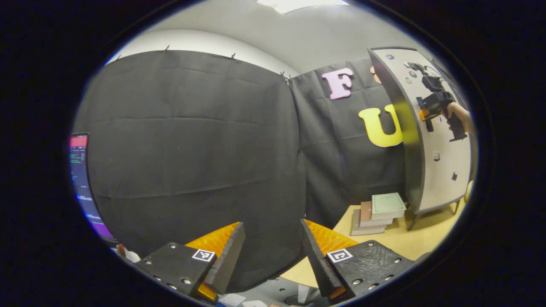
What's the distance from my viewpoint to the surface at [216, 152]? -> About 63.7 cm
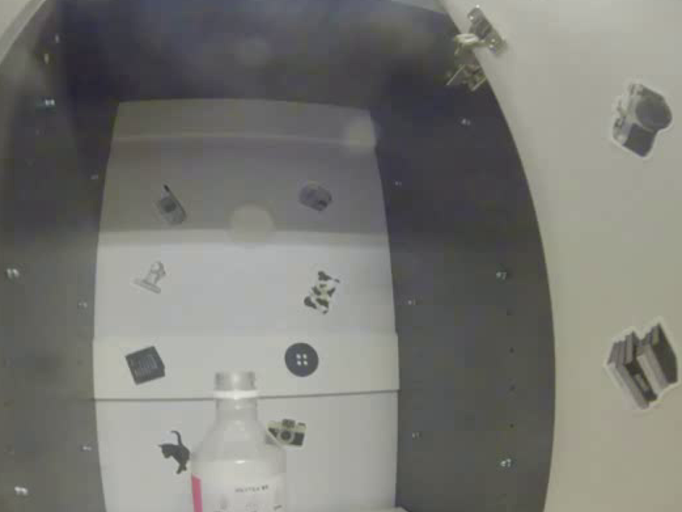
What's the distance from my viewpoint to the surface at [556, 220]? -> About 26.0 cm
